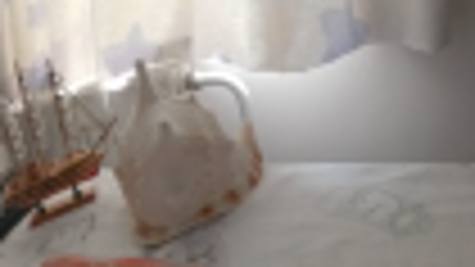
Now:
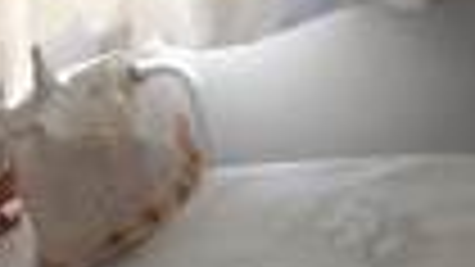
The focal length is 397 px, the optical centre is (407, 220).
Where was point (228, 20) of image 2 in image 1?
[283, 51]
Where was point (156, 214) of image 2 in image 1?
[235, 195]
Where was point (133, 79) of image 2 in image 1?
[189, 86]
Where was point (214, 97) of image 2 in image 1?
[261, 108]
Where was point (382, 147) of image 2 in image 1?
[392, 155]
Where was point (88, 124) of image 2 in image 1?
[192, 126]
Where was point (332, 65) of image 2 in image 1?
[356, 88]
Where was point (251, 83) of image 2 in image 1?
[288, 98]
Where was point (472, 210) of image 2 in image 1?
[460, 202]
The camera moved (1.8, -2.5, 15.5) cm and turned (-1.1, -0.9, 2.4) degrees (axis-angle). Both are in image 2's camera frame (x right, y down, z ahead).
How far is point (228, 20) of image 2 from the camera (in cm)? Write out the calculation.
Match in image 1: (283, 51)
Lens distortion: too large to triangulate
Depth ≈ 37.1 cm
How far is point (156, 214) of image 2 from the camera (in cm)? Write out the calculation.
Match in image 1: (235, 195)
Lens distortion: too large to triangulate
Depth ≈ 29.5 cm
